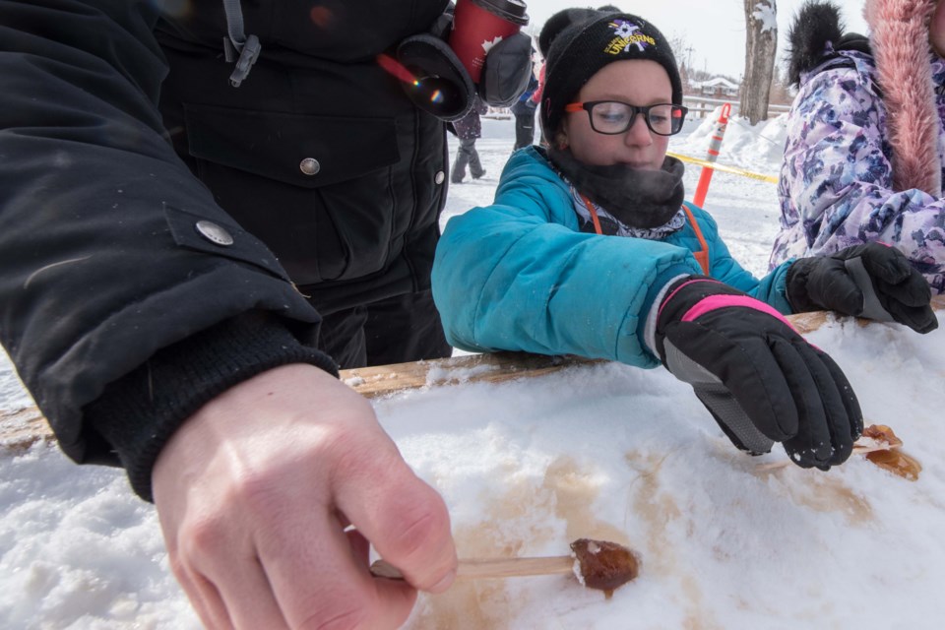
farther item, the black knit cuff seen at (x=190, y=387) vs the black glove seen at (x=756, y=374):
The black glove
